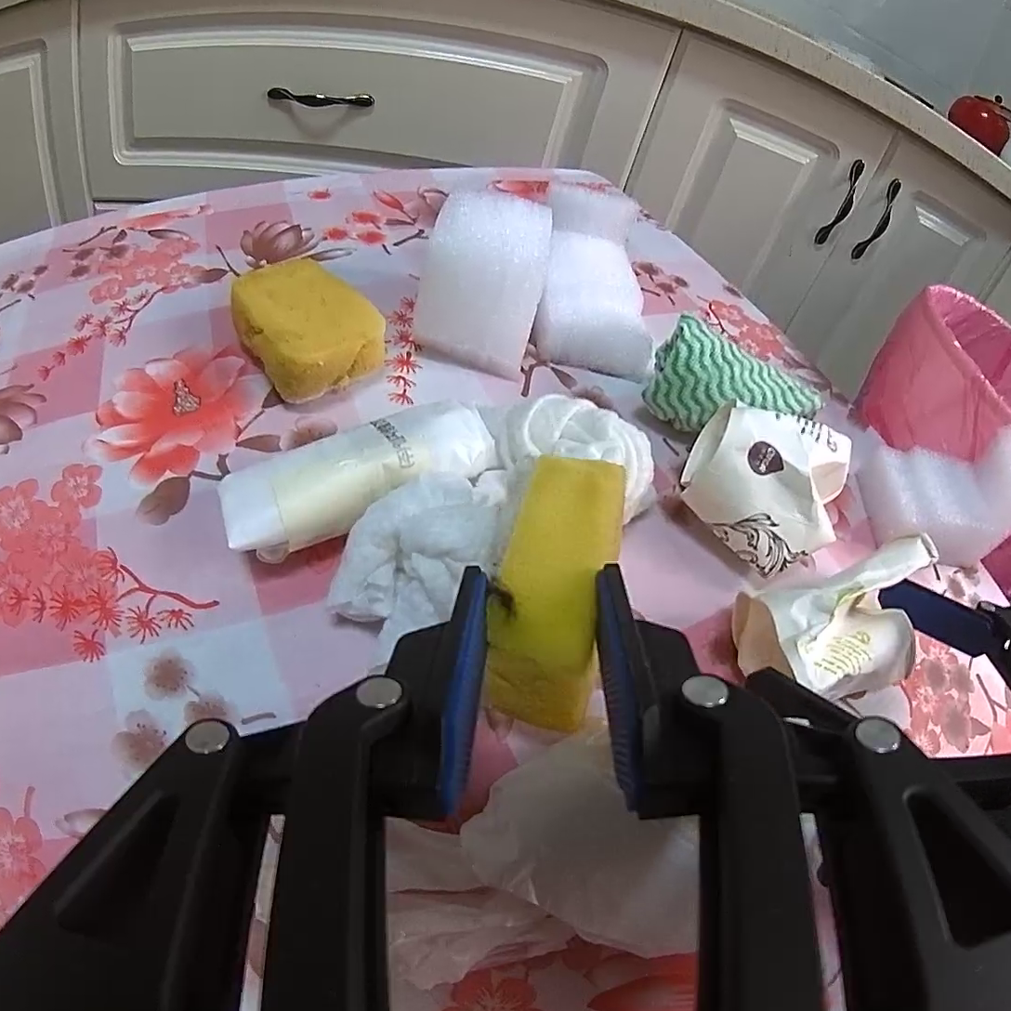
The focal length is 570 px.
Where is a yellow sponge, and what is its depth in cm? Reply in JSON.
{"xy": [560, 568], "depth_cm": 12.9}
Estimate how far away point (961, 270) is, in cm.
65.5
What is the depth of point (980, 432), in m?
0.267
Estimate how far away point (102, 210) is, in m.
0.590
